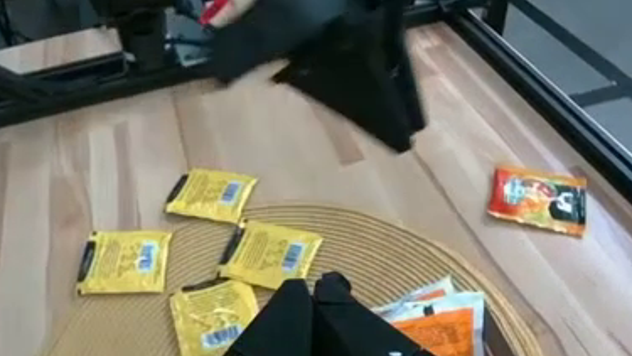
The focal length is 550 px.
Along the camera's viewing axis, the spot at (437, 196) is 50 cm out.
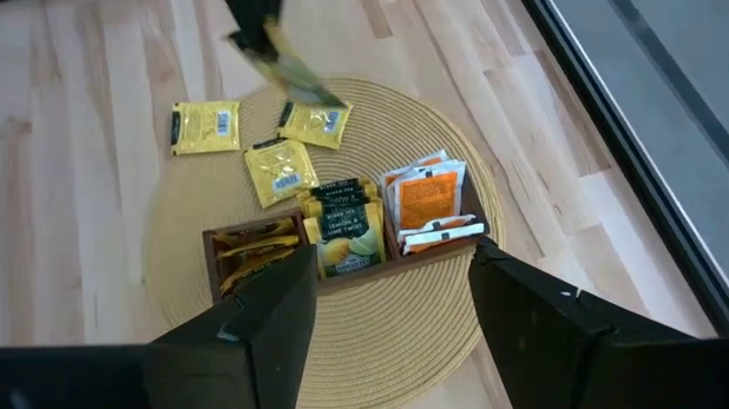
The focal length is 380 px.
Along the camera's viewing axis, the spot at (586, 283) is 38 cm out.
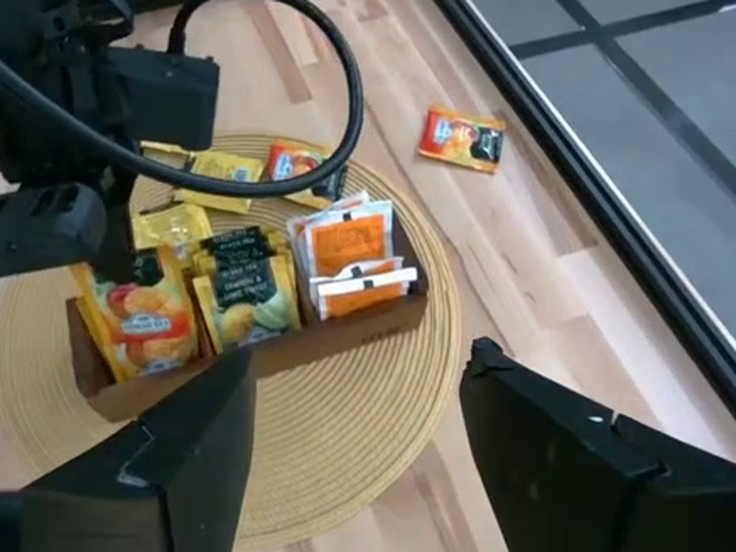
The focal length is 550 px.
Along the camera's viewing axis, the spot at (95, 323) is 35 cm out.
